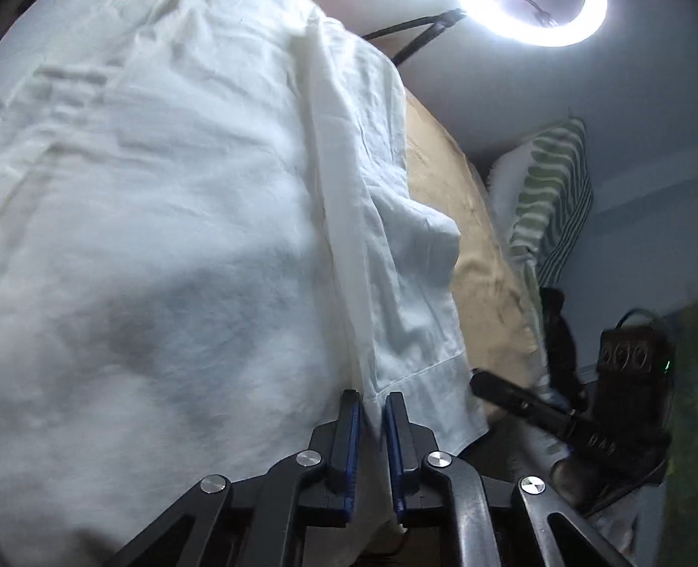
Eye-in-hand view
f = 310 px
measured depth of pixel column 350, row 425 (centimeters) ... 9.3
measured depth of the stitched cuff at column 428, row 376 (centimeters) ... 16.1
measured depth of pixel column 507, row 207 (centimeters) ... 74.1
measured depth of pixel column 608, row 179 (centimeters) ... 90.0
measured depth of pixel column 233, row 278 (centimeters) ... 9.1
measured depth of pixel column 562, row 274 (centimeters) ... 113.1
